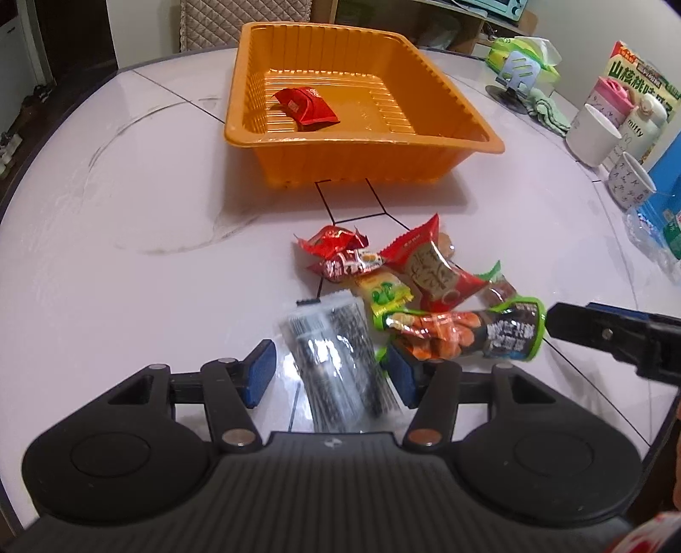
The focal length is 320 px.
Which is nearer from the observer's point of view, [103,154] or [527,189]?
[103,154]

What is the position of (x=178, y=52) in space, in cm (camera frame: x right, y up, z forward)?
(-62.3, 87.0, 94.1)

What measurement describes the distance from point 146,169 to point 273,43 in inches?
9.02

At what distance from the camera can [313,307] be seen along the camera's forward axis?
0.159 m

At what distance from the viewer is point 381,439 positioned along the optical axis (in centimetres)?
6.0

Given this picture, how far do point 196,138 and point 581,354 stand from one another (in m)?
0.411

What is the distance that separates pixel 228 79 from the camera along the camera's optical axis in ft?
1.100

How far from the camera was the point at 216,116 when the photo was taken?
291 mm

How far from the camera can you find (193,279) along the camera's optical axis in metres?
0.199

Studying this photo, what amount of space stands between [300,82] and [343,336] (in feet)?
1.065

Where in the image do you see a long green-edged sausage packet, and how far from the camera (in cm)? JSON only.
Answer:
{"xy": [460, 332], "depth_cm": 16.8}

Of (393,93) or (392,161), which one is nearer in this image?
(392,161)

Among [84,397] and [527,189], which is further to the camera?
[527,189]

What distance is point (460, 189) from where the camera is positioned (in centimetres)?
28.3

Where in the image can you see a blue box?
(664,187)

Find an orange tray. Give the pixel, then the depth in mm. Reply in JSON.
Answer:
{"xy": [426, 141], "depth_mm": 202}

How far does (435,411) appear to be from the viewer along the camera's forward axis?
0.071 meters

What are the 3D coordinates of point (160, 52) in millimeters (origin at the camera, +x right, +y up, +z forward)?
(-693, 869, 913)

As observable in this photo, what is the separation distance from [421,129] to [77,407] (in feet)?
1.277

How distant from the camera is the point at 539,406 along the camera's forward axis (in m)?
0.063
